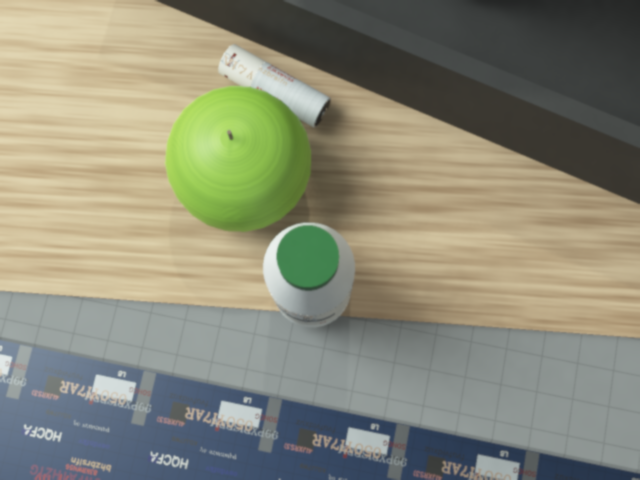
<question>Between the point at (31, 418) and the point at (212, 157), how far is it? Use cm. Leave out the unit.</question>
<answer>77.9</answer>
<question>Next: depth of the point at (31, 418) minus depth of the battery near (275, 83). Use cm. Leave out the unit.</question>
<answer>58.5</answer>
<question>What's the distance from my viewpoint to the point at (212, 157)? Use cm. Leave out the unit.</question>
<answer>43.4</answer>
<question>Any idea how far the point at (34, 318) is from the bottle near (310, 274)? Use cm. Leave out the unit.</question>
<answer>20.3</answer>
<question>Distance from camera to the bottle near (310, 274): does it exceed 20 cm?</question>
<answer>Yes</answer>
